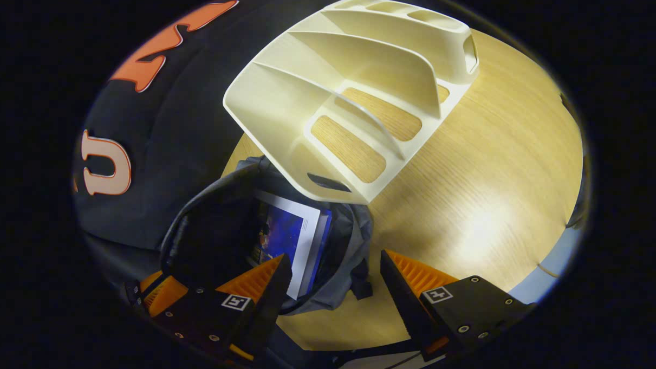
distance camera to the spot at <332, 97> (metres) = 0.302
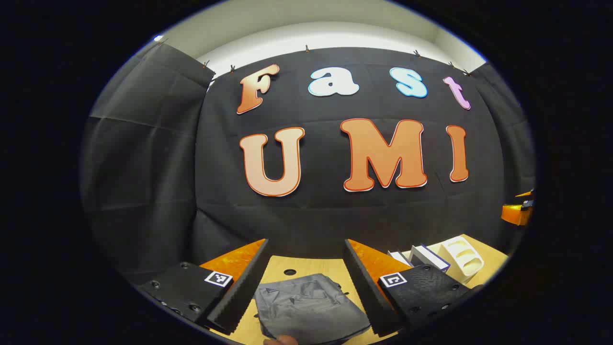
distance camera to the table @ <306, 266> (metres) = 0.621
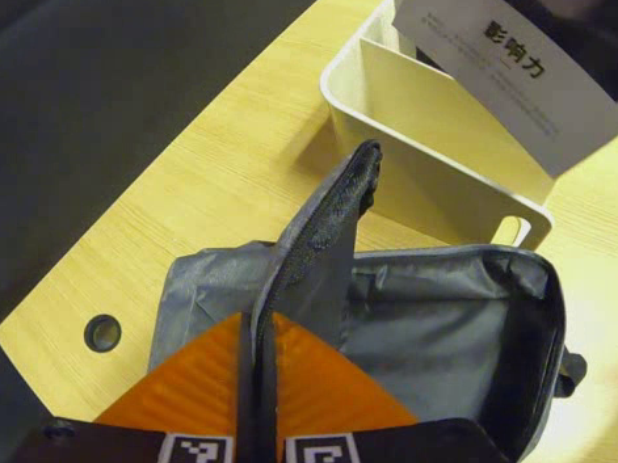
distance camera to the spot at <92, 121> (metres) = 0.425
